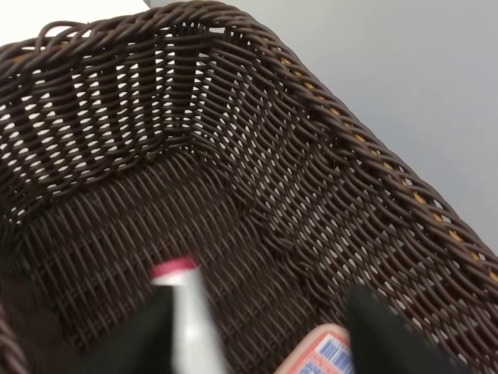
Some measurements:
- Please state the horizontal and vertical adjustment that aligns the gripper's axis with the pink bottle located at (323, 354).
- right: 39 mm / down: 105 mm
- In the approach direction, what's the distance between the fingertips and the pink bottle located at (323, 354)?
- 100 mm
